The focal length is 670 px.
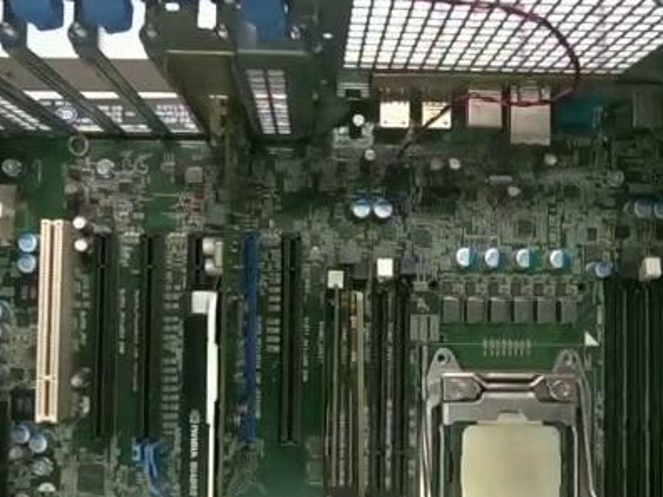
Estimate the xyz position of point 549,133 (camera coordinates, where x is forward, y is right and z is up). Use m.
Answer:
(0.302, 0.099, 0.052)

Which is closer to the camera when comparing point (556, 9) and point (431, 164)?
point (556, 9)

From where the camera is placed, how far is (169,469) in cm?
28.4

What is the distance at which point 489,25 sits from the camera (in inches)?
8.62

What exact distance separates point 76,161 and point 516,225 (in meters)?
0.199

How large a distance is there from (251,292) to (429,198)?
8.9 cm

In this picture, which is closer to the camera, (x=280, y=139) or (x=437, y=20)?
(x=437, y=20)

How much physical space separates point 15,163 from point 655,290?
288mm

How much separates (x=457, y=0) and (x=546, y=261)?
0.142 metres

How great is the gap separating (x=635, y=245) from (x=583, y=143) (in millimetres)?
52

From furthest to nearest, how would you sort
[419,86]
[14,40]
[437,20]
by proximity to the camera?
[419,86], [437,20], [14,40]

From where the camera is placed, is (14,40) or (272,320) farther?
(272,320)

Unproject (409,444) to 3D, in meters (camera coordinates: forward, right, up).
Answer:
(0.288, 0.034, -0.086)

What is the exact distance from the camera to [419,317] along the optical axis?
294 millimetres

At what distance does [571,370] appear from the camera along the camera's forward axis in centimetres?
29.4

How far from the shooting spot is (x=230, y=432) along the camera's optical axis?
231 millimetres

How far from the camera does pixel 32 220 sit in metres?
0.291

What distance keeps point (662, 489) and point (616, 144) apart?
15.5 centimetres

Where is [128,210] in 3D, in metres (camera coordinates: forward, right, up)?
(0.294, -0.090, 0.017)

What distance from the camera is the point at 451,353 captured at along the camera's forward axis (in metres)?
0.292

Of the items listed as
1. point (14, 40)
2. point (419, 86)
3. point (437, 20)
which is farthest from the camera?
point (419, 86)

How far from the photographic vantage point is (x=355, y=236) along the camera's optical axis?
11.66 inches

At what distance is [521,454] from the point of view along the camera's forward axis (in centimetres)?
28.4
